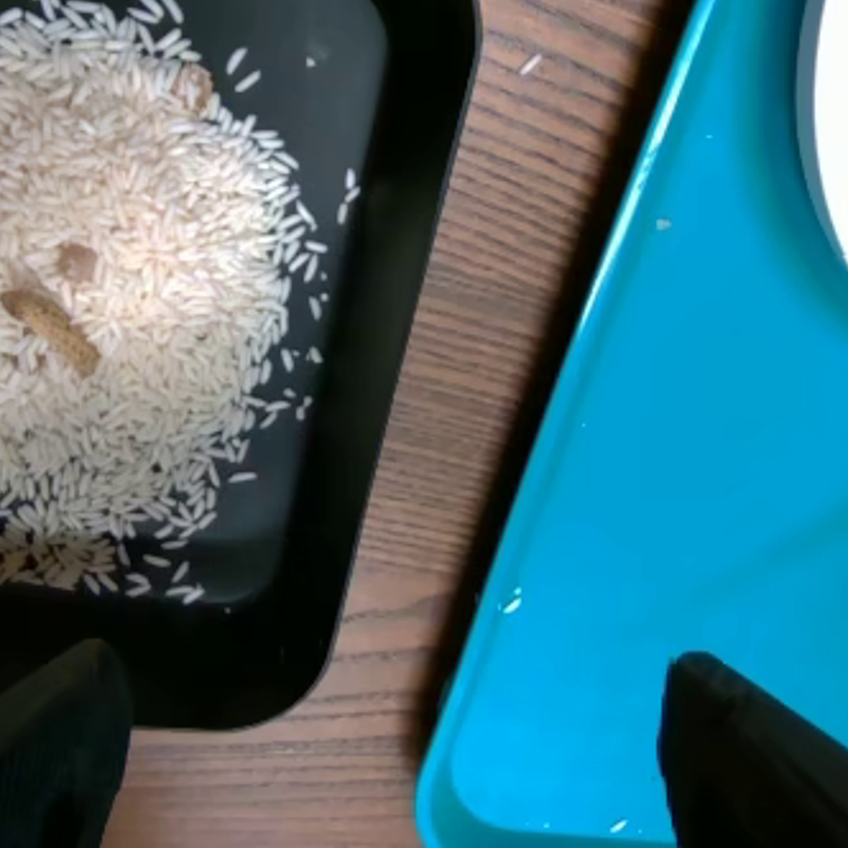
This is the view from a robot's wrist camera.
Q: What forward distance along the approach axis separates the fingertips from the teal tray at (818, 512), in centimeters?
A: 15.4 cm
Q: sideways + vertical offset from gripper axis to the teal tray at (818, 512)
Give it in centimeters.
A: Right by 13.7 cm / down by 8.2 cm
